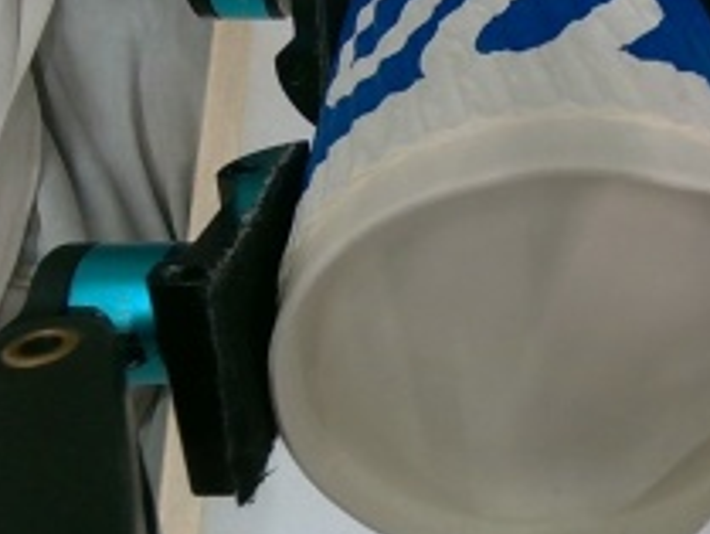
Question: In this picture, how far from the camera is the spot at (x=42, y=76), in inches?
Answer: 13 in

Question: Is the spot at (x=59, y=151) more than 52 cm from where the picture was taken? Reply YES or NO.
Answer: NO

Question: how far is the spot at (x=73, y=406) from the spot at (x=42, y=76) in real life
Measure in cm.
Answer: 31 cm

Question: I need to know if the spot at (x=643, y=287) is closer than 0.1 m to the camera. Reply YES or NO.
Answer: YES

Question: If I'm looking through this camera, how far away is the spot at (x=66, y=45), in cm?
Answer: 35 cm

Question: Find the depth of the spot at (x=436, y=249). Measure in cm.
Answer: 7 cm

